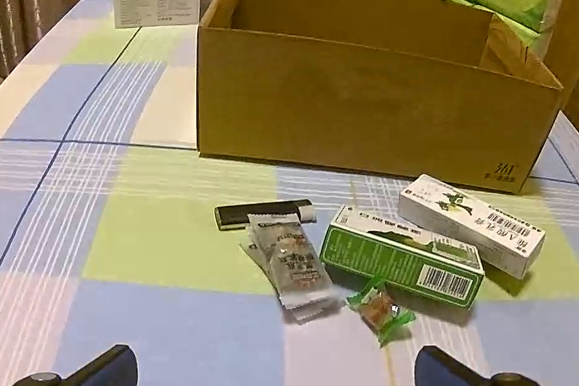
Operator: If the photo were read like a map with north at the top, which of the black bar or the small green-wrapped candy seen at (381, 308) would be further south? Return JSON.
Robot: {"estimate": "the small green-wrapped candy"}
Operator: Which side should I shove the white carton seen at (472, 223) from, right or left, so it slides out of the frame across the more distant side edge? Return JSON.
Robot: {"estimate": "right"}
Operator: Would the claim that the green carton seen at (403, 266) is smaller than the open cardboard box seen at (372, 114) be incorrect for the real objects? Return JSON.
Robot: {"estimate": "no"}
Operator: On a crowded shelf, which would be easier to squeeze into a gap, the grey snack packet seen at (289, 266) or the open cardboard box seen at (372, 114)? Return JSON.
Robot: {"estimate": "the grey snack packet"}
